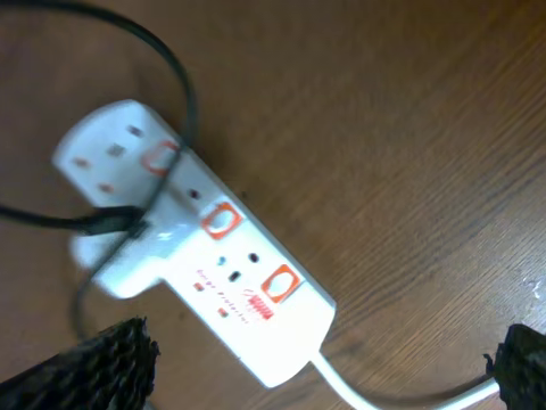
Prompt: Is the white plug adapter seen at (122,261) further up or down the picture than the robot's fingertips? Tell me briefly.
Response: The white plug adapter seen at (122,261) is further up in the picture.

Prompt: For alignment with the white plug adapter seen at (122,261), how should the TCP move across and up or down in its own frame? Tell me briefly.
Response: The gripper should go 11.4 centimeters left and 4.1 centimeters down.

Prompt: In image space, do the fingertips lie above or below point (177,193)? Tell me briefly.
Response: In the picture, the fingertips are below point (177,193).

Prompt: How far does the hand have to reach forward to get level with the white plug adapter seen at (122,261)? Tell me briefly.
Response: I'd say 9.8 centimeters.

